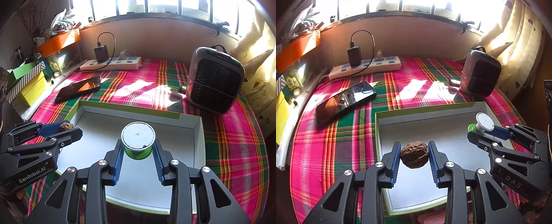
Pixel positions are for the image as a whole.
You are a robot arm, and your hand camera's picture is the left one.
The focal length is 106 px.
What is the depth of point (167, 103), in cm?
22.9
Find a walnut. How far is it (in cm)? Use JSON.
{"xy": [67, 126], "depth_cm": 12.9}
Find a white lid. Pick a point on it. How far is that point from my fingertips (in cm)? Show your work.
Where the fingertips would meet: at (138, 144), depth ≈ 12.9 cm
White lid: at (138, 138), depth ≈ 10.1 cm
Forward = object depth - fingertip depth = 10.1 - 12.9 = -2.8 cm
Right of the fingertips ≈ 0.0 cm
Down from the fingertips ≈ -1.5 cm
Distance = √(forward² + right² + down²) = √((-2.8)² + 0.0² + (-1.5)²) = 3.2 cm
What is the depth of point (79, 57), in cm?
47.9
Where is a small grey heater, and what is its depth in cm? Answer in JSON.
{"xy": [215, 79], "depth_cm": 14.6}
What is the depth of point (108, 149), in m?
0.17
